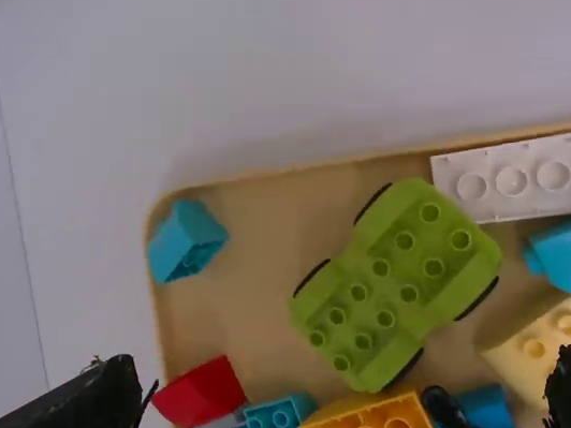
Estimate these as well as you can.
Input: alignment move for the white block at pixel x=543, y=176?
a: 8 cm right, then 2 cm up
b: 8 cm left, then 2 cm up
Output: a
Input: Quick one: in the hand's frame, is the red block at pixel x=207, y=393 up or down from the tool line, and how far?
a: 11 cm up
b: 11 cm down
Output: b
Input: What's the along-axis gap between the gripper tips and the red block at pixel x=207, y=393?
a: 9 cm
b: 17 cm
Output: a
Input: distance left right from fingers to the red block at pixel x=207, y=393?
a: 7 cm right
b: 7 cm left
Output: b
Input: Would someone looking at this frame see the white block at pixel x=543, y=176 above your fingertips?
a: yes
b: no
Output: a
